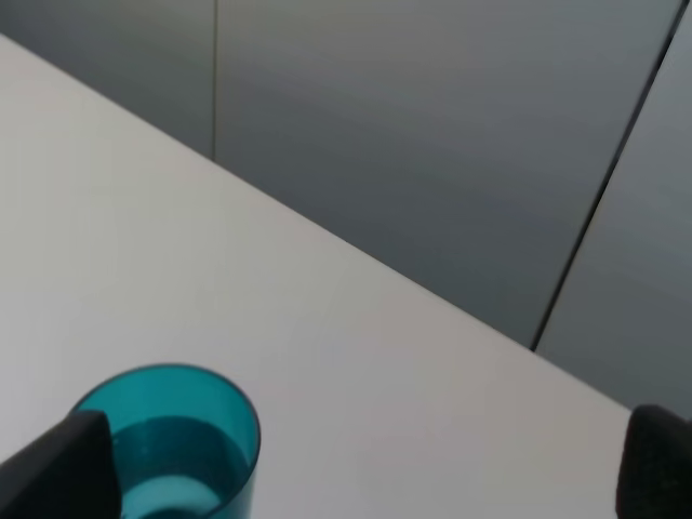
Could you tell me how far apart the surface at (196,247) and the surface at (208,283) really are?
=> around 3.4 cm
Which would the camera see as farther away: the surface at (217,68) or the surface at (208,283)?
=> the surface at (217,68)
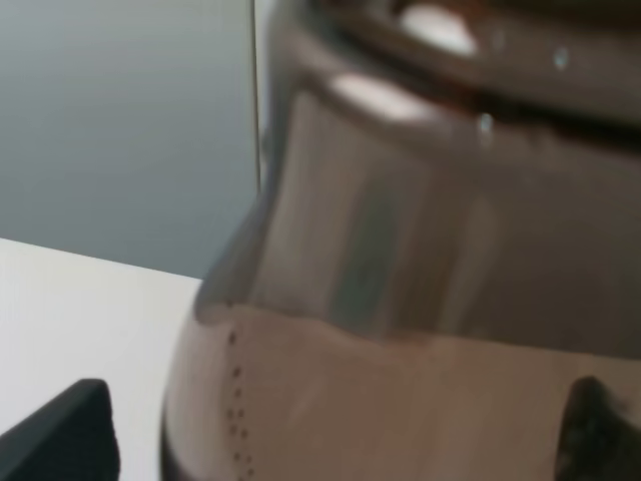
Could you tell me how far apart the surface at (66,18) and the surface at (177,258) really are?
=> around 18.7 cm
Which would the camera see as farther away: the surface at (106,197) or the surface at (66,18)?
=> the surface at (106,197)
